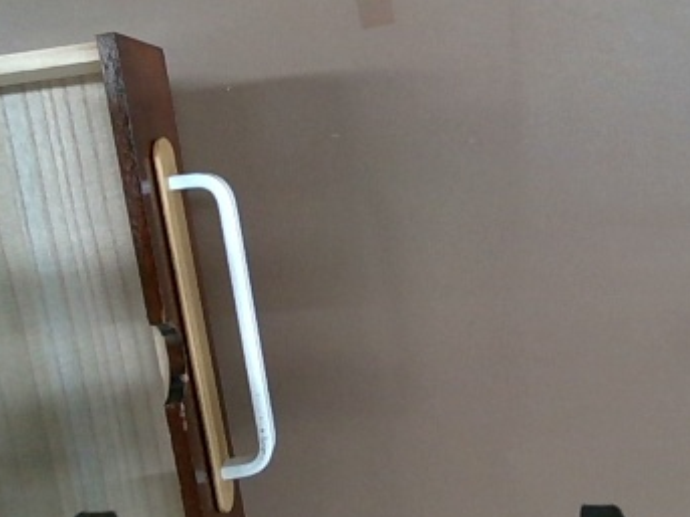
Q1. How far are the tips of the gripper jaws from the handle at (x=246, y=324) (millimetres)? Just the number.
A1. 265

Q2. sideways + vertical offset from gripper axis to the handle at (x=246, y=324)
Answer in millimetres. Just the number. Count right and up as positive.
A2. [-70, -38]

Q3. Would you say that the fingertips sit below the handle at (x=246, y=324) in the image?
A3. yes

